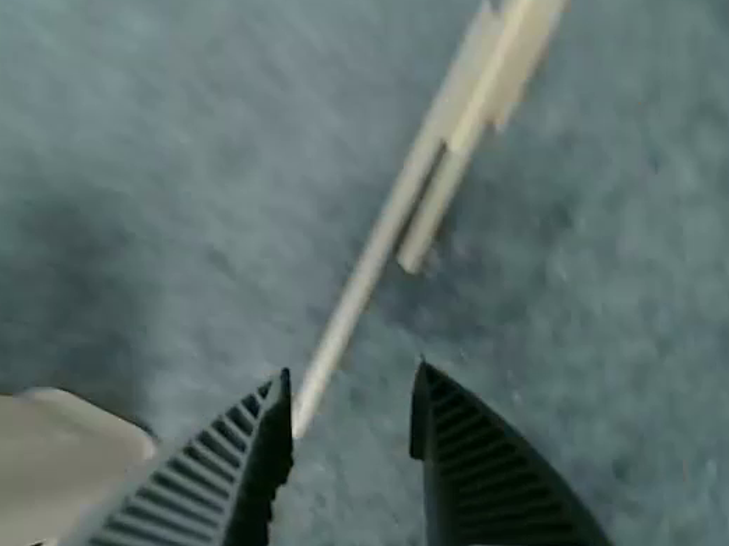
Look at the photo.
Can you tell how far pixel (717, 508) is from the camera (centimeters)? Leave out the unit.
21.4

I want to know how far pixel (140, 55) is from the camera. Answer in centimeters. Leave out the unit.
30.3

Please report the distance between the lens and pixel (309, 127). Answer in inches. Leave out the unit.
10.8

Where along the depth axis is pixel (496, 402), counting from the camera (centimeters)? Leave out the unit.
23.4

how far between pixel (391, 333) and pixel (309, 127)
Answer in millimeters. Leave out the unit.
98

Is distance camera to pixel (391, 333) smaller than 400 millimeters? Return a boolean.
true

